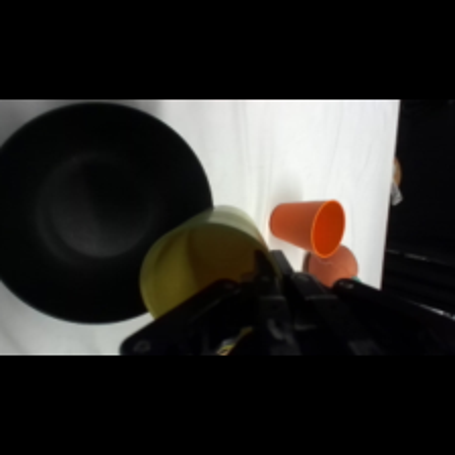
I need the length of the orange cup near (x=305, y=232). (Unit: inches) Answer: 4.6 inches.
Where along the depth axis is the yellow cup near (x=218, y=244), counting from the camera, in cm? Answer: 20.5 centimeters.
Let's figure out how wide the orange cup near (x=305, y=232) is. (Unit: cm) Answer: 6.4 centimeters.
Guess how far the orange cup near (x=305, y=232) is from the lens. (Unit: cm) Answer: 34.0 centimeters.
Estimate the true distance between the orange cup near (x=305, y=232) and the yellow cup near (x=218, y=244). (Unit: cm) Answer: 17.8 centimeters.
